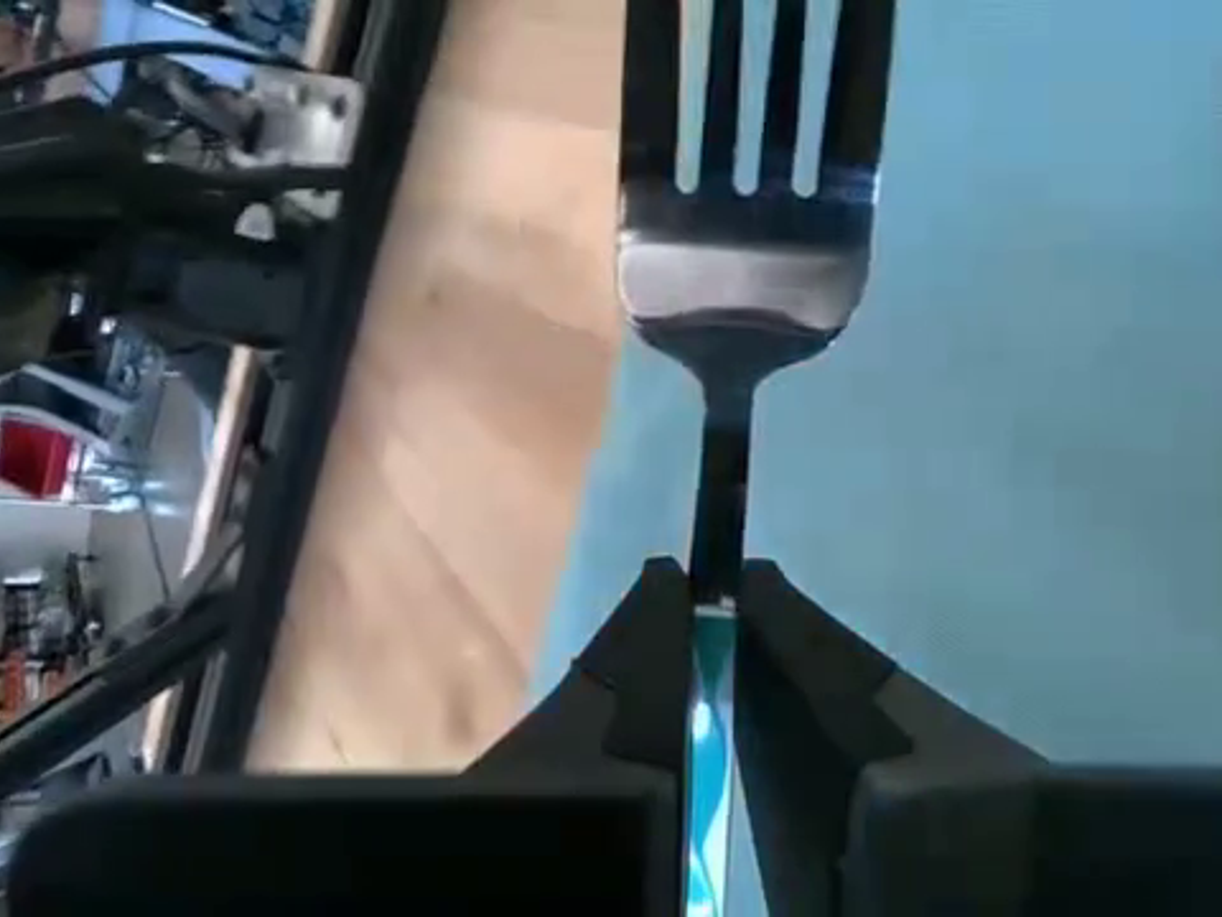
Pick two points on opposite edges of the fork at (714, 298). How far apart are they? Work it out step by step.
Real size ≈ 2.5 cm
Opposite edges: (623, 294), (857, 306)
Size in the image = √((857 − 623)² + (306 − 294)²) = 234 px
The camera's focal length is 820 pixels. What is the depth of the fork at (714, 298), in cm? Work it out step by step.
Depth = focal length × real size / size in the image = 820 × 2.5 / 234 = 8.8 cm
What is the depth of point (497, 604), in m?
0.226
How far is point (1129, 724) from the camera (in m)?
0.101
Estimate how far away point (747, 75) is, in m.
0.083
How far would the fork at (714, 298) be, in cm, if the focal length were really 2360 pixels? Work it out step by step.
Depth = focal length × real size / size in the image = 2360 × 2.5 / 234 = 25.2 cm
